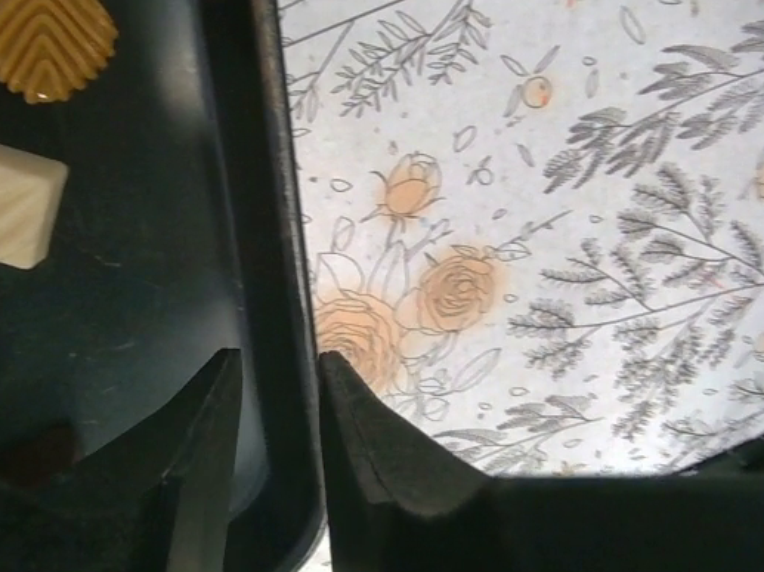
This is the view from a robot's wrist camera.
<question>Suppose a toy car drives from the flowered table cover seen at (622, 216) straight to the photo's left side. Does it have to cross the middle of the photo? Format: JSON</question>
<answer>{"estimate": "yes"}</answer>
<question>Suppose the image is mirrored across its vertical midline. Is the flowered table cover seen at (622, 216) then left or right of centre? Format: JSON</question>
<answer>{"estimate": "left"}</answer>
